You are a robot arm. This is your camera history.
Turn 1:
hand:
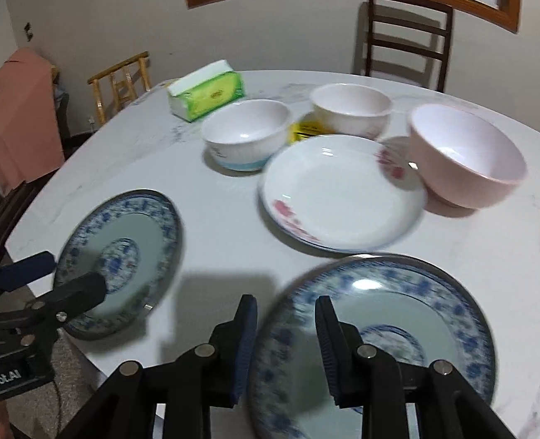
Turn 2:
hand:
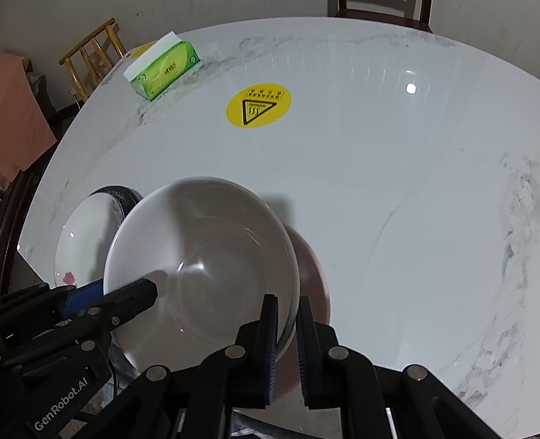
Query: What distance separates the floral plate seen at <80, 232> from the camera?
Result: Approx. 32.0 centimetres.
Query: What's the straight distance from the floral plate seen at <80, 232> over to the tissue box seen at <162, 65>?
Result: Approx. 33.3 centimetres.
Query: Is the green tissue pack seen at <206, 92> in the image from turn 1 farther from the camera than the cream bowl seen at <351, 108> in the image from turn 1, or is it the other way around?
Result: The green tissue pack.
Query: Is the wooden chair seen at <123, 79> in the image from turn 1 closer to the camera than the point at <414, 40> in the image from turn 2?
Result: No.
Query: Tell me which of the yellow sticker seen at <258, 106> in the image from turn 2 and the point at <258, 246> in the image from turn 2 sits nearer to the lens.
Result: The point at <258, 246> in the image from turn 2.
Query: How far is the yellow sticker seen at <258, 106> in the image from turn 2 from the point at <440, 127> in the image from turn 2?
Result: Approx. 25.8 centimetres.
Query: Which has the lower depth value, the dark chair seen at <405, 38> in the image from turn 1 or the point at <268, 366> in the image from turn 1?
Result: The point at <268, 366> in the image from turn 1.
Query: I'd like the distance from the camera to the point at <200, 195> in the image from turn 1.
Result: Approx. 30.9 centimetres.
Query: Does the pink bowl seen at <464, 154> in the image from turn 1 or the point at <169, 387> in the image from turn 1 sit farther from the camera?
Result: The pink bowl seen at <464, 154> in the image from turn 1.
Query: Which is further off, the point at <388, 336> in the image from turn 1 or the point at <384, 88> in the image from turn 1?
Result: The point at <384, 88> in the image from turn 1.
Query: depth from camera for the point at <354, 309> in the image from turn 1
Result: Approx. 18.6 centimetres.
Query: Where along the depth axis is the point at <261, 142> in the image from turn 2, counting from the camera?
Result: Approx. 32.0 centimetres.
